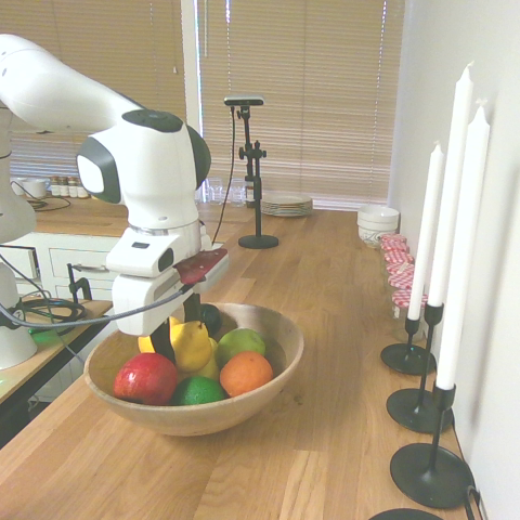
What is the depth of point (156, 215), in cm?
50.8
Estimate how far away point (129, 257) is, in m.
0.492
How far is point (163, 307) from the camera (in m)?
0.547
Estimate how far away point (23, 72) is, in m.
0.611
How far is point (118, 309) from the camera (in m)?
0.500
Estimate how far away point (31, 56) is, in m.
0.629
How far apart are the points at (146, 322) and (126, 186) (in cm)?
16.5
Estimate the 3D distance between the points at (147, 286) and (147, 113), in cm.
20.6
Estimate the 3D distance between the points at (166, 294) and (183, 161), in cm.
17.3
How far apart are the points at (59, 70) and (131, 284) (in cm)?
38.4
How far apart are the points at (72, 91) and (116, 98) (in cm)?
6.0
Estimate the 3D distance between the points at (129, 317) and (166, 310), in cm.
6.0
